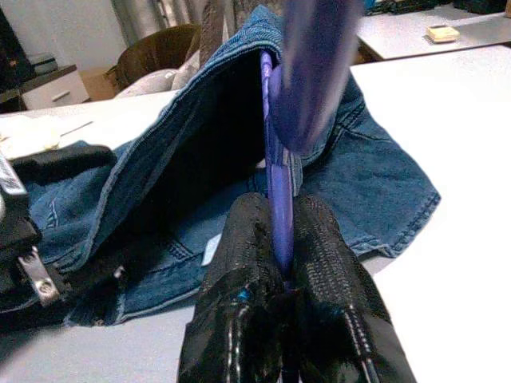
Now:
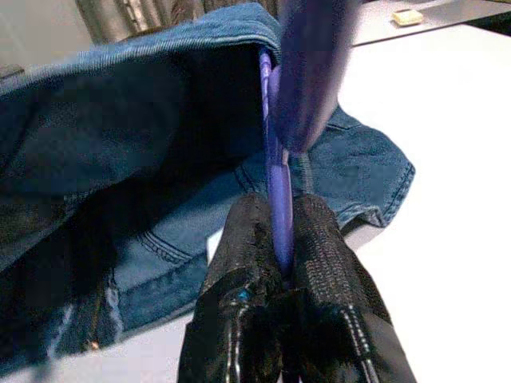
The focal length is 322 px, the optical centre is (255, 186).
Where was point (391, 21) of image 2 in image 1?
[425, 37]
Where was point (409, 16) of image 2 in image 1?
[444, 33]
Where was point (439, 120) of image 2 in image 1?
[473, 147]
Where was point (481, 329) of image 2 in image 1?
out of view
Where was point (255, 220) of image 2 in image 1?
on the gripper
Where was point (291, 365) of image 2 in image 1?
on the gripper
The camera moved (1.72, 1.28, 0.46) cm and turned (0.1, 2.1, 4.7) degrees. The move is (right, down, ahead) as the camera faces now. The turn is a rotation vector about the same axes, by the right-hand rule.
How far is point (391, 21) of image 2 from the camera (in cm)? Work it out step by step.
Match in image 1: (425, 37)
Lens distortion: small
With the camera's turn undone = (425, 37) rotated by (-0.1, -2.1, -4.7) degrees = (398, 28)
Disparity in x = 398 - 391 = 7 px, too small to triangulate
Estimated depth ≈ 78.4 cm
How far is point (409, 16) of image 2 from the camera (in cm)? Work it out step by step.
Match in image 1: (444, 33)
Lens distortion: small
With the camera's turn undone = (444, 33) rotated by (-0.1, -2.1, -4.7) degrees = (416, 23)
Disparity in x = 416 - 409 = 7 px, too small to triangulate
Estimated depth ≈ 72.0 cm
